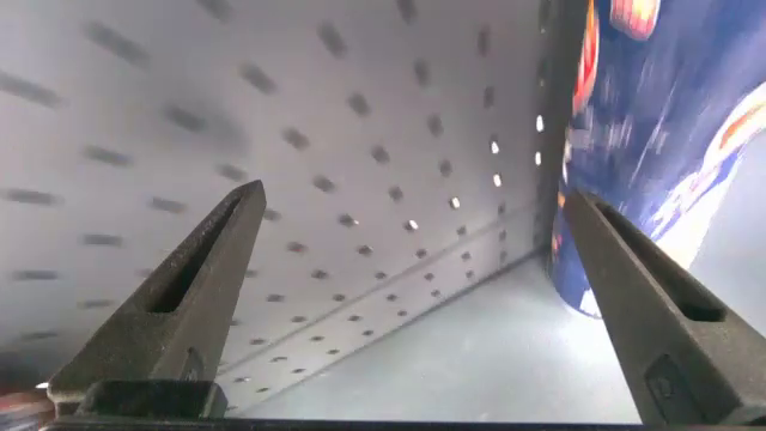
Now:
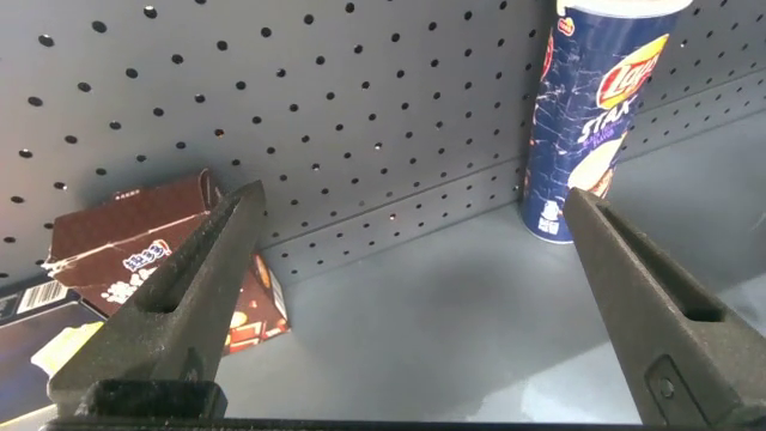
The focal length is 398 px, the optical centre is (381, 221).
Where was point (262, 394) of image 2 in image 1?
out of view
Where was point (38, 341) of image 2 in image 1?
out of view
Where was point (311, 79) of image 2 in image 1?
[86, 209]
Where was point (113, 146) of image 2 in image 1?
out of view
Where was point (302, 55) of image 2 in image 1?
[29, 176]
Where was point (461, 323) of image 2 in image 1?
out of view
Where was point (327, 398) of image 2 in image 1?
out of view
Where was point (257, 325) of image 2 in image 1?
out of view
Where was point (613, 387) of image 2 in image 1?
out of view
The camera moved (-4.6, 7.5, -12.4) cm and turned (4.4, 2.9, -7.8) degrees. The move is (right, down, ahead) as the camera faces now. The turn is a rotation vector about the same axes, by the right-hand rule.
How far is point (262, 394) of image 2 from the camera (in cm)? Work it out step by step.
In image 1: out of view, so can't triangulate
Estimated depth ≈ 28.7 cm
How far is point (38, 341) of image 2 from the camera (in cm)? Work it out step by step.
In image 1: out of view, so can't triangulate
Estimated depth ≈ 23.7 cm
